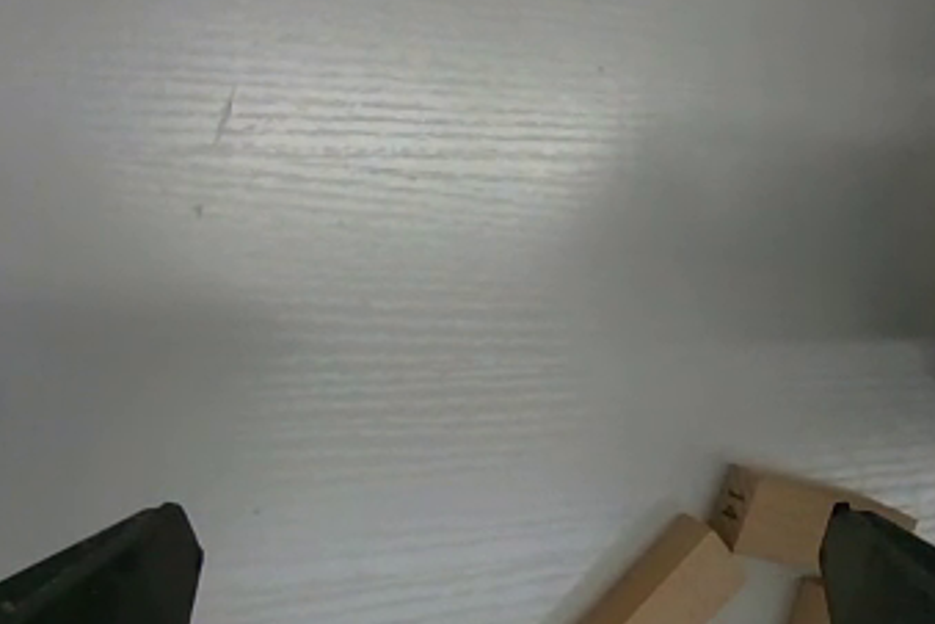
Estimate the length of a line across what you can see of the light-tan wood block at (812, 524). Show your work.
Actual span ≈ 2.8 cm
Edge pixels: (803, 571), (821, 484)
Span in the image = √((821 − 803)² + (571 − 484)²) = 89 px
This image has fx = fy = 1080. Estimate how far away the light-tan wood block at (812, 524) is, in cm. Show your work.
Distance from the camera = focal length × actual span ÷ span in the image = 1080 × 2.8 ÷ 89 = 34.0 cm
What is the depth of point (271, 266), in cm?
24.8
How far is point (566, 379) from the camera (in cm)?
29.4
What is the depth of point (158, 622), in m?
0.135
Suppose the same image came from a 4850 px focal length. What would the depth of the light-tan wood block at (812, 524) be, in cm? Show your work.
Distance from the camera = focal length × actual span ÷ span in the image = 4850 × 2.8 ÷ 89 = 152.6 cm
